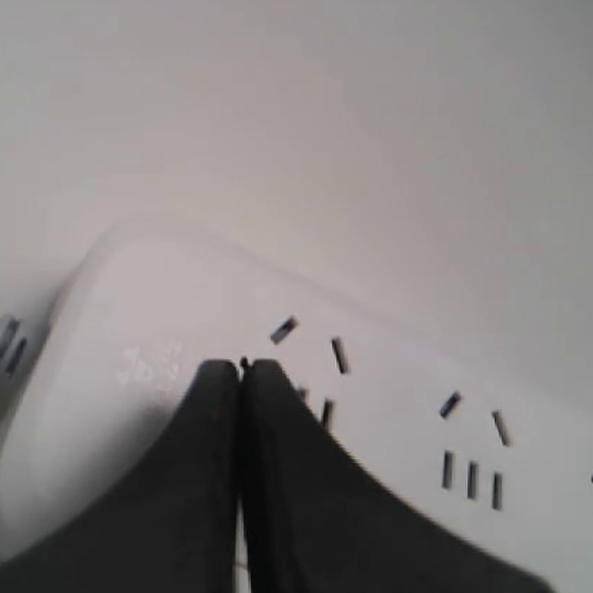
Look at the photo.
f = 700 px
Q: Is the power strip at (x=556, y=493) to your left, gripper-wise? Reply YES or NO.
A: NO
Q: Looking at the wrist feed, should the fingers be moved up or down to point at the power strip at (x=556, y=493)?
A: down
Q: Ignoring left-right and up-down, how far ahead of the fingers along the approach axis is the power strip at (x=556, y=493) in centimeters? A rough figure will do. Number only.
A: 3
